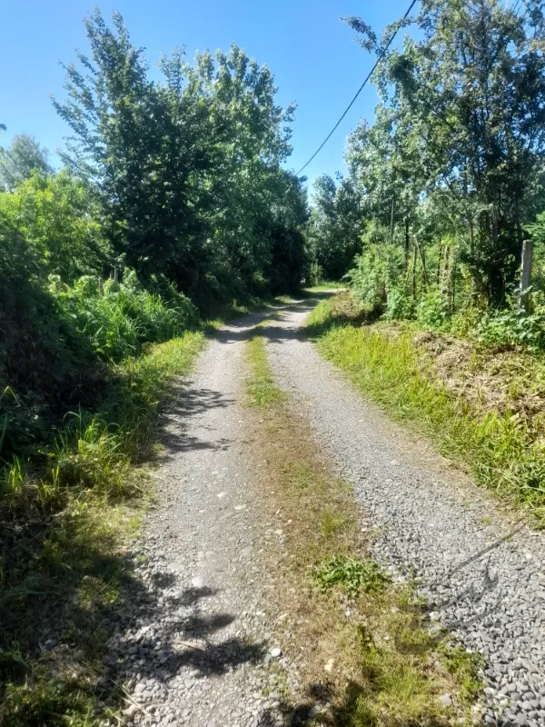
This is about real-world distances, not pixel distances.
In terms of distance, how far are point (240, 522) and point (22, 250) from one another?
483 centimetres

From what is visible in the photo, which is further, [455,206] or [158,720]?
[455,206]

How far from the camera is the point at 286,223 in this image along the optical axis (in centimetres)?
3047

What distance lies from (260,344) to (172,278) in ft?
23.3

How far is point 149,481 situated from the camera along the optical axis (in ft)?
14.5

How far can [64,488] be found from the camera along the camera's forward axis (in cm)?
402

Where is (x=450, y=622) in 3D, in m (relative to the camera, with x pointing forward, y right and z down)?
(2.52, 1.04, 1.51)

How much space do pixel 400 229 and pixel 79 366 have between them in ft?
52.3

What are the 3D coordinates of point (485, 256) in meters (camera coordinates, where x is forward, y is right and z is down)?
(7.90, 3.91, -1.96)

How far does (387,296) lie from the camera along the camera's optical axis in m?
12.0

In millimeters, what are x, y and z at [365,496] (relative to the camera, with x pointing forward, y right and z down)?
(3951, 854, 1220)

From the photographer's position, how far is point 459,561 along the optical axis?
10.0 feet

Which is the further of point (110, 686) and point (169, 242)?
point (169, 242)

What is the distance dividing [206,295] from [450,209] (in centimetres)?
1170

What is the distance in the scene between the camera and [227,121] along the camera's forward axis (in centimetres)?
1487

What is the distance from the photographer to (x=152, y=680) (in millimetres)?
2262

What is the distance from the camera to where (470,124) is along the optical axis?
8.04 metres

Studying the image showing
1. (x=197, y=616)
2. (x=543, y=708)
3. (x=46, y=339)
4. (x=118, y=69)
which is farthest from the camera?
(x=118, y=69)

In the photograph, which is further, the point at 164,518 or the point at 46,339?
the point at 46,339

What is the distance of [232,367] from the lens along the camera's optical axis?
30.3 ft

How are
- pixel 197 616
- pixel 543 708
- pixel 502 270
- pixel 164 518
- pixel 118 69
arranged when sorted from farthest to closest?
pixel 118 69 > pixel 502 270 > pixel 164 518 > pixel 197 616 > pixel 543 708

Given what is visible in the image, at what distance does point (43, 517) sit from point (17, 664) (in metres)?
1.48

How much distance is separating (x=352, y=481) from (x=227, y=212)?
18680 millimetres
